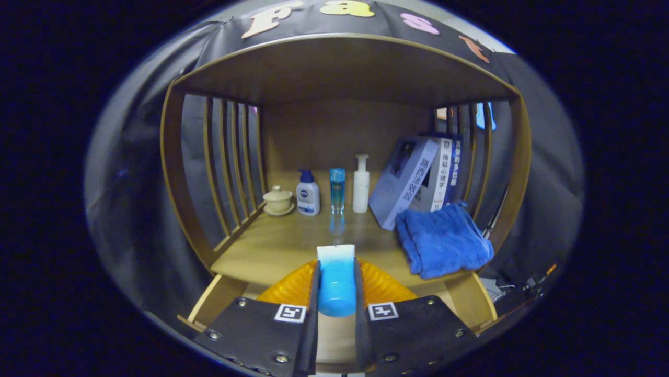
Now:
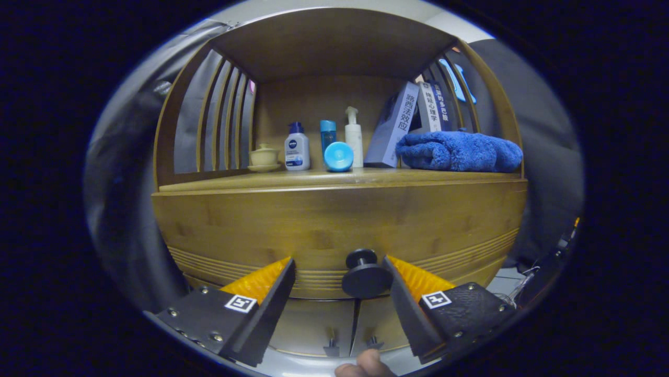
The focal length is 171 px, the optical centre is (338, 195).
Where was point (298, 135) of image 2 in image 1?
[309, 186]
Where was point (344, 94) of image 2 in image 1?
[356, 127]
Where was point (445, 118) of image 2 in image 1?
[453, 183]
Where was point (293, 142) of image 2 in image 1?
[305, 192]
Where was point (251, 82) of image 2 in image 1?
[251, 109]
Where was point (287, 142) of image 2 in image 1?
[299, 190]
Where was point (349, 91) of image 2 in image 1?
[362, 123]
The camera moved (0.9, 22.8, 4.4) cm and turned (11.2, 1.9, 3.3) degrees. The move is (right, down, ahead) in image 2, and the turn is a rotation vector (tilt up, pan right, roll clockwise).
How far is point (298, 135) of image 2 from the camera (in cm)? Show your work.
Same point in image 1: (309, 186)
Lens distortion: too large to triangulate
Depth: about 38.5 cm
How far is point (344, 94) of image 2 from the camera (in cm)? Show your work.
Same point in image 1: (356, 127)
Lens distortion: too large to triangulate
Depth: about 45.2 cm
